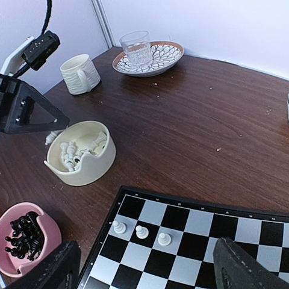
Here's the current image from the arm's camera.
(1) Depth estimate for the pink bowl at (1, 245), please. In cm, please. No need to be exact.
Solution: 26 centimetres.
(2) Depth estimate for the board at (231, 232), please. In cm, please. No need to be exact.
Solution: 22 centimetres.
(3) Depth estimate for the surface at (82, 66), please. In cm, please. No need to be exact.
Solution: 50 centimetres.
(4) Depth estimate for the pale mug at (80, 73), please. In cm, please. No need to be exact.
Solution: 49 centimetres.
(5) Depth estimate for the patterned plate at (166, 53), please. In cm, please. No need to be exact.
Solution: 58 centimetres.
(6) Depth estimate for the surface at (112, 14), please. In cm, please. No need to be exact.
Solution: 68 centimetres.
